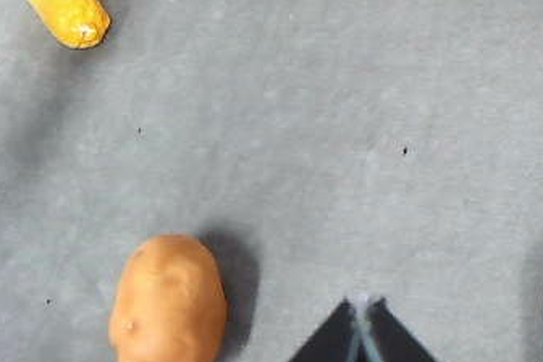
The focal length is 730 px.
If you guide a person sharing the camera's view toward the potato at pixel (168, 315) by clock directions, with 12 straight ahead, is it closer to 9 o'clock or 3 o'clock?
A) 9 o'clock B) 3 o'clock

A

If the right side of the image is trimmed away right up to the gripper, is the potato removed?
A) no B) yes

A

